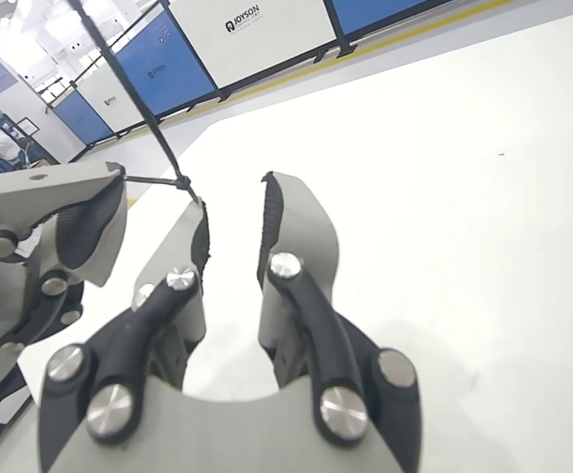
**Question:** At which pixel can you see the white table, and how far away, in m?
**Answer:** 476,268, 0.22 m

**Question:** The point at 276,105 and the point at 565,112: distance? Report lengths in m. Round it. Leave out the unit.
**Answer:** 0.40

